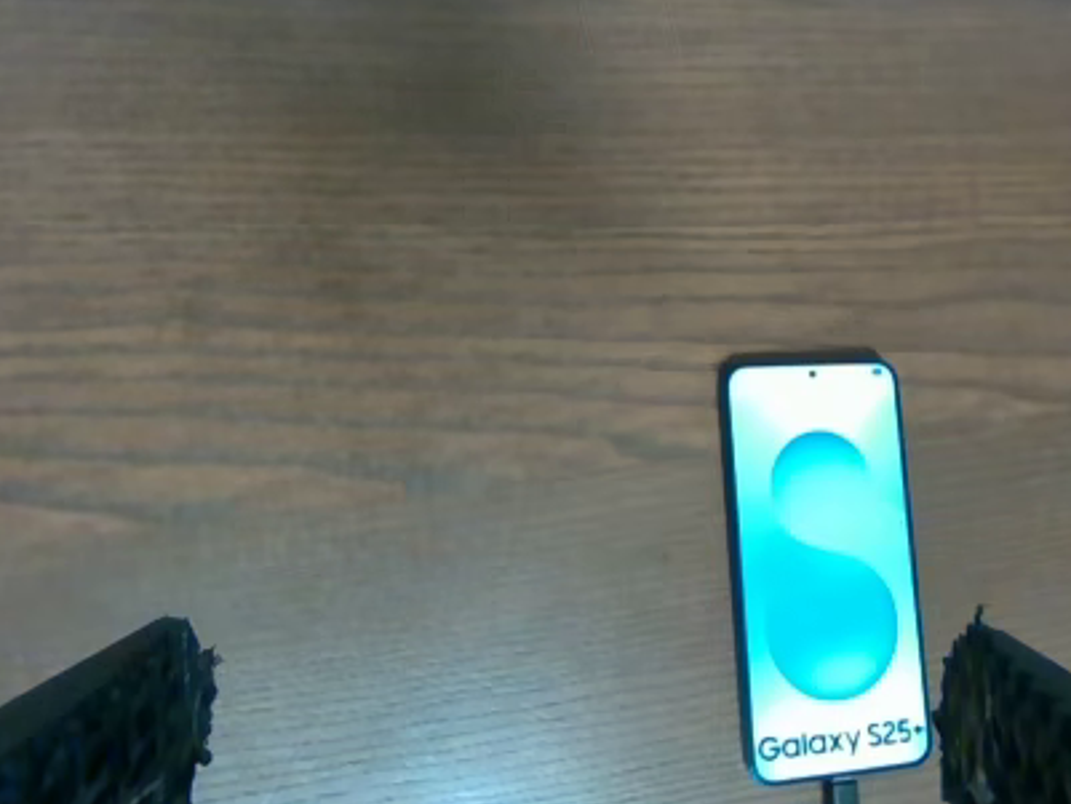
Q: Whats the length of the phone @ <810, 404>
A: Approximately 15.9 cm.
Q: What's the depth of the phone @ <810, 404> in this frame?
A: Approximately 34.1 cm.
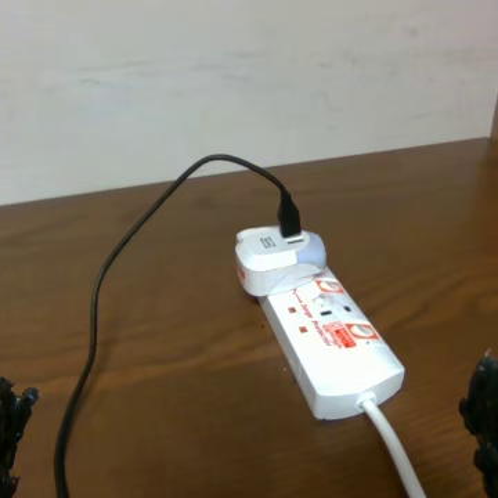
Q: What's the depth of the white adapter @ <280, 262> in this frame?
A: Approximately 34.1 cm.
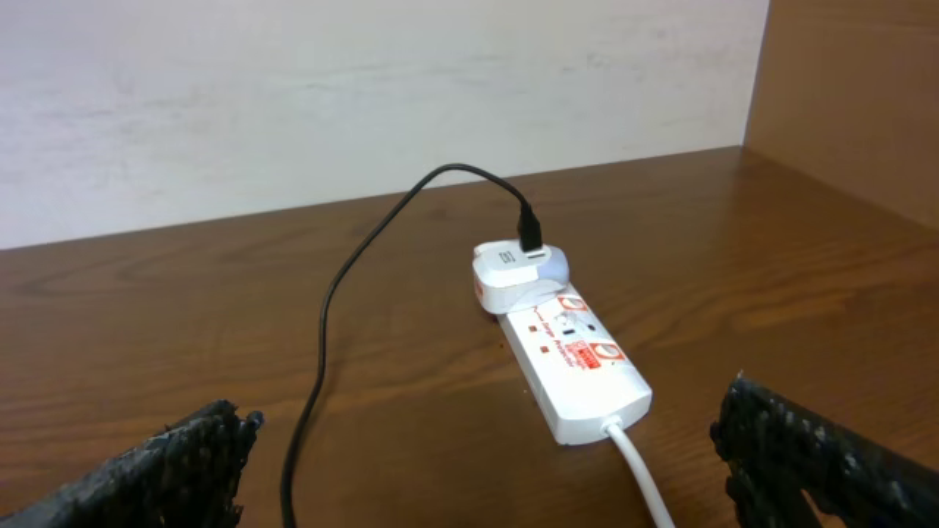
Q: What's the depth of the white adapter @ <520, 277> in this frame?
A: Approximately 34.1 cm.
